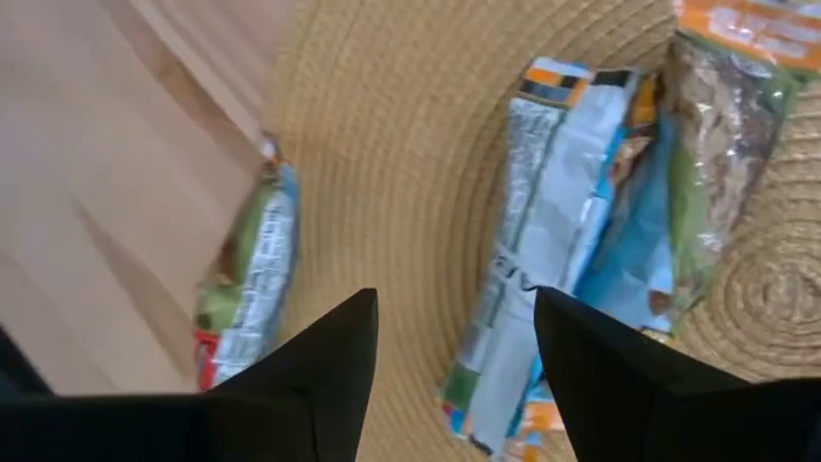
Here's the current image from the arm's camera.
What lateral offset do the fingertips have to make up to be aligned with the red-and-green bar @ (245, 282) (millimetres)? 75 mm left.
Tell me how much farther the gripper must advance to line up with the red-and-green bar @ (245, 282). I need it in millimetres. 45 mm.
